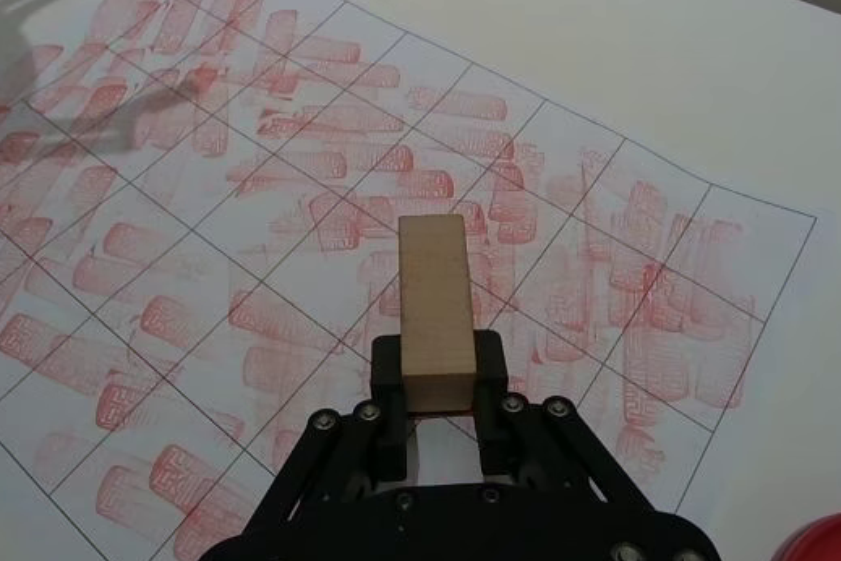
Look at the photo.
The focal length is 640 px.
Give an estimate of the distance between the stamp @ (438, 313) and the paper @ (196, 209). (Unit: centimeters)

10.1cm.

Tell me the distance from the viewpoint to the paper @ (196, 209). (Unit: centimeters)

22.1cm.

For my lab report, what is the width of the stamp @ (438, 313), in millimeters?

19mm.

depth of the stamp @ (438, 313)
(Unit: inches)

6.6in.

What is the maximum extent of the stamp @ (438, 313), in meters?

0.054m.

